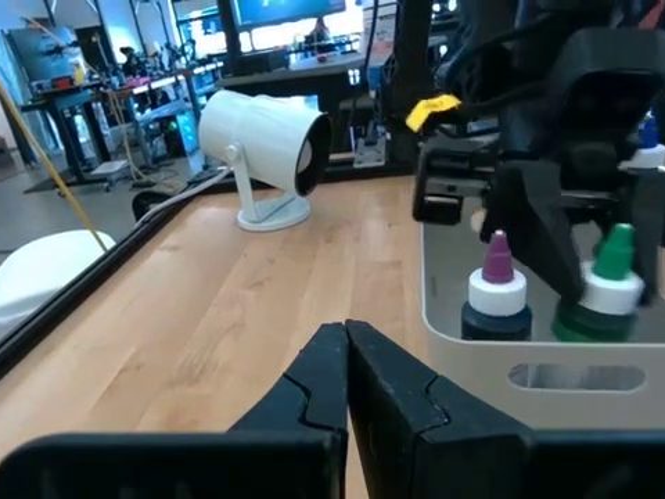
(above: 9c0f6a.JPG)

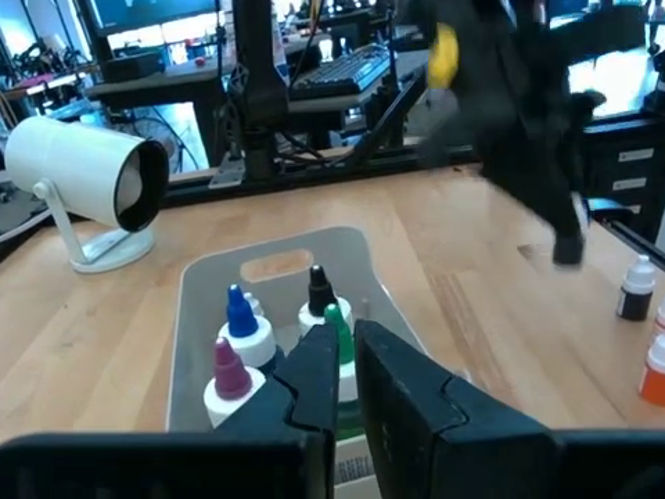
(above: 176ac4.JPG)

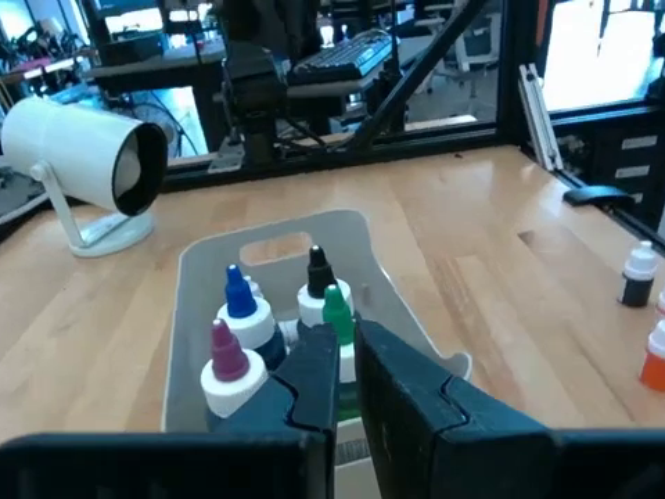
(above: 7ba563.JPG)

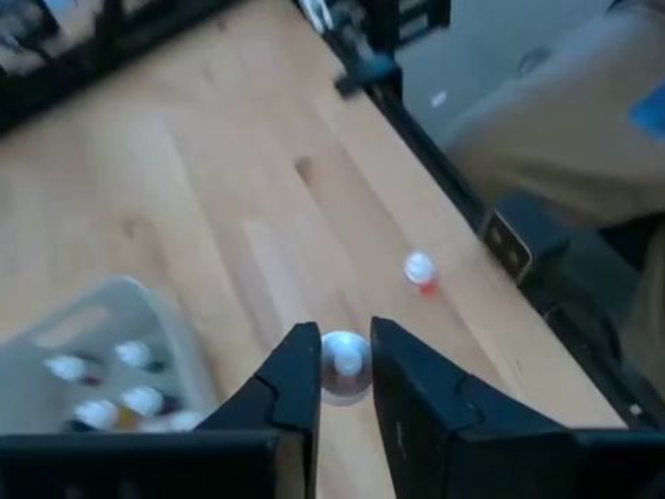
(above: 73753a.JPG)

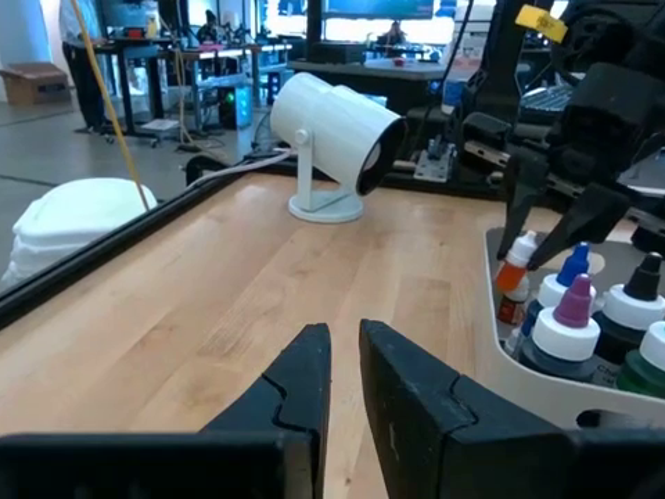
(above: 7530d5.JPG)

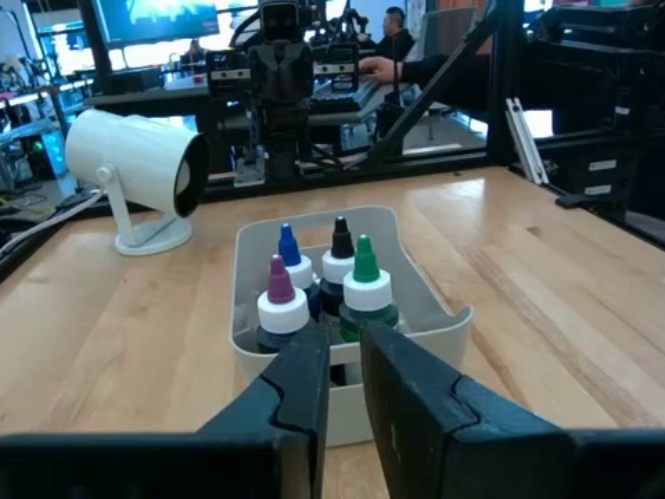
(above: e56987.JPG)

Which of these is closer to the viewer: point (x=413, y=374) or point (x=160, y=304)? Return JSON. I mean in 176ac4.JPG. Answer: {"result": "point (x=413, y=374)"}
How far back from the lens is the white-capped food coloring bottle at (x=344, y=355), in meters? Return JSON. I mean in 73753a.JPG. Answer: {"result_m": 0.10}
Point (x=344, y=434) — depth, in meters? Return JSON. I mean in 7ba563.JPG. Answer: {"result_m": 0.18}
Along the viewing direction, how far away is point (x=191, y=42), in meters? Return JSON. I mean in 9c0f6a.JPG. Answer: {"result_m": 4.32}
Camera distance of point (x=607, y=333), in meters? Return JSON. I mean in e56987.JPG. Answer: {"result_m": 0.37}
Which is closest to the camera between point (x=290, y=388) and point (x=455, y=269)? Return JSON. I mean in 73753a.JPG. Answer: {"result": "point (x=290, y=388)"}
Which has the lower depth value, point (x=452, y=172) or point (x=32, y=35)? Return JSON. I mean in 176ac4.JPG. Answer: {"result": "point (x=452, y=172)"}
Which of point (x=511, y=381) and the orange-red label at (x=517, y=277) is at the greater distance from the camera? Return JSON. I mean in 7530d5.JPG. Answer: {"result": "orange-red label at (x=517, y=277)"}
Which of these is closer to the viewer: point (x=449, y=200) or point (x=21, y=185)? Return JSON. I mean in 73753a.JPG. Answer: {"result": "point (x=449, y=200)"}
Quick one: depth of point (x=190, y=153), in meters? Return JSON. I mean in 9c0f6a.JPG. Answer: {"result_m": 4.56}
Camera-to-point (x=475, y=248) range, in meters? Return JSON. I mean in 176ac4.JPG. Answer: {"result_m": 0.47}
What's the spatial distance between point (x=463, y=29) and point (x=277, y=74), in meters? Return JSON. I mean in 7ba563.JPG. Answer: {"result_m": 0.25}
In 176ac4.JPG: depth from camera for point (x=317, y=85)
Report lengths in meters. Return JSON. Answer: {"result_m": 0.96}
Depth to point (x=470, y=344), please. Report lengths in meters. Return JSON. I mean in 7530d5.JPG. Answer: {"result_m": 0.39}
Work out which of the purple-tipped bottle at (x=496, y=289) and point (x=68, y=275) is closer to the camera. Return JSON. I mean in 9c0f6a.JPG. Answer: {"result": "purple-tipped bottle at (x=496, y=289)"}
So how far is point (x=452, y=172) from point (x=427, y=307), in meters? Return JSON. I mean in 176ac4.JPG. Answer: {"result_m": 0.33}
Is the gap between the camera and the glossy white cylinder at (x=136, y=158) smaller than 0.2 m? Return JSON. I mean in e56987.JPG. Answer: {"result": false}
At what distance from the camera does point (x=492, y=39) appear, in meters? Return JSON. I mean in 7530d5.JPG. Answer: {"result_m": 0.62}
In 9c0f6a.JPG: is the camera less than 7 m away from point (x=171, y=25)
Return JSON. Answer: {"result": true}
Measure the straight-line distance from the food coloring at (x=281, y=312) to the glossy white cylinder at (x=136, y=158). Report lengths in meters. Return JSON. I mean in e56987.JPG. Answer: {"result_m": 0.37}
